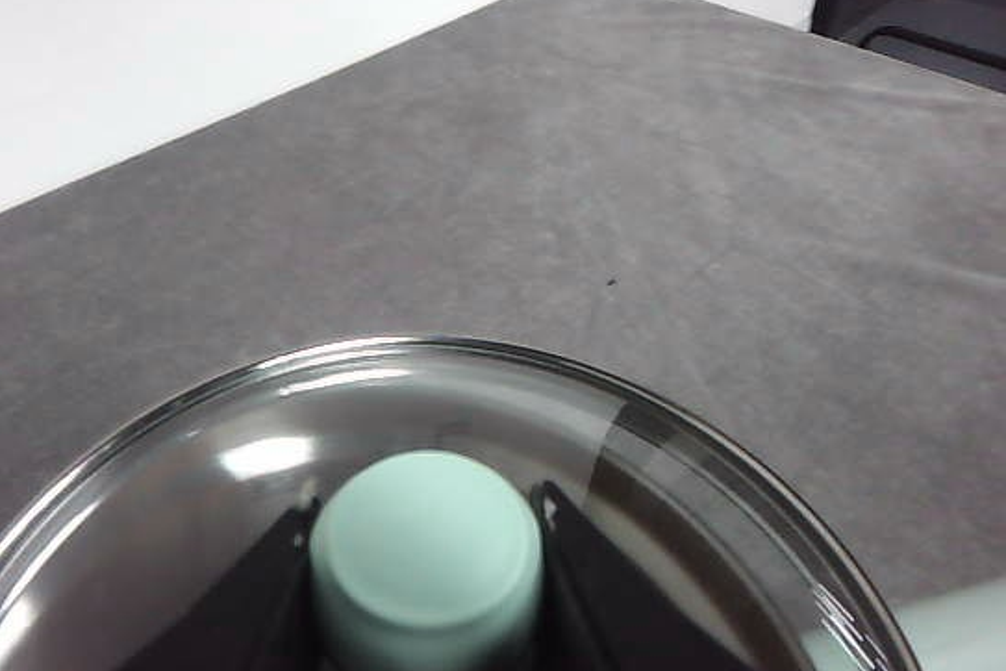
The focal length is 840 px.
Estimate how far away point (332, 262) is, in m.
0.46
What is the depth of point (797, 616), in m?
0.15
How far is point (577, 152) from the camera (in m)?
0.54
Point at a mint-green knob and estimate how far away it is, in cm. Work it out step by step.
Location: (427, 542)
Edge pixels: (314, 571), (540, 571)
Span in pixels = 540 − 314 = 226 px
Real span ≈ 2.8 cm
Depth = focal length × real span / span in pixels = 840 × 2.8 / 226 = 10.4 cm
